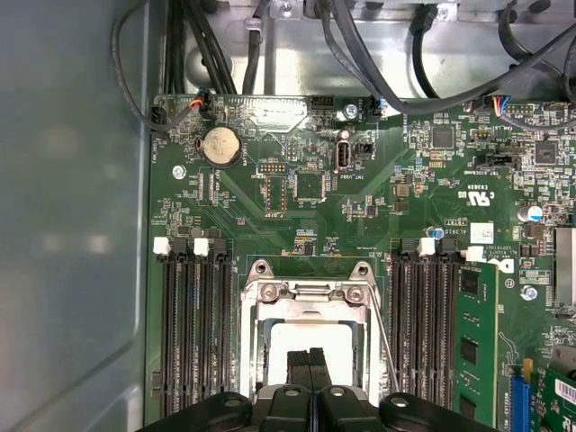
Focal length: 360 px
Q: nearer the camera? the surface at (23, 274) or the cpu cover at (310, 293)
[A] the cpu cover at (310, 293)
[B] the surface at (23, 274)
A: B
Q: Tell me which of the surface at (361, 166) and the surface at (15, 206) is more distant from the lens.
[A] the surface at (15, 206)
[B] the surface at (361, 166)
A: B
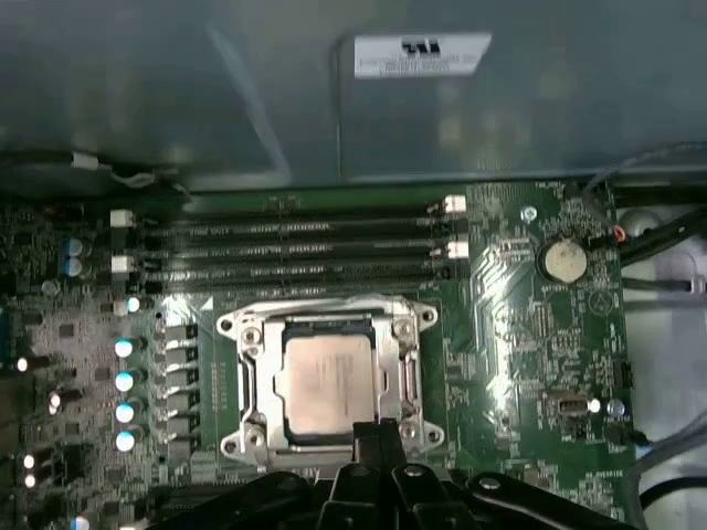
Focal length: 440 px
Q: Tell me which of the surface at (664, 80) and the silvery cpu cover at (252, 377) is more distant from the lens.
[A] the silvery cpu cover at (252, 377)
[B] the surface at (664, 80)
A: A
